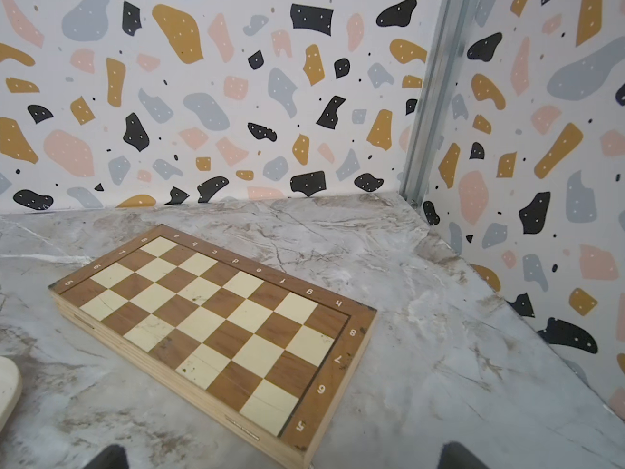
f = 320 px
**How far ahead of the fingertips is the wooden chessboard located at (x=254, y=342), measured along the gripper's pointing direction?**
Approx. 4.6 in.

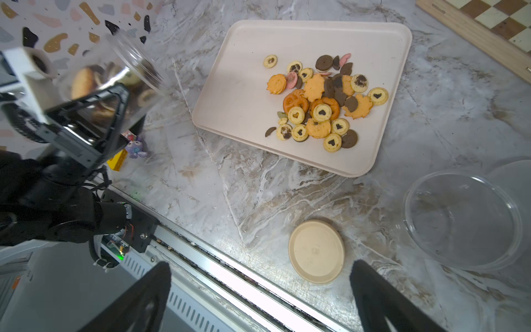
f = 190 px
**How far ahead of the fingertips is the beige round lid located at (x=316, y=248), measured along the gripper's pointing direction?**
Approx. 5.2 in.

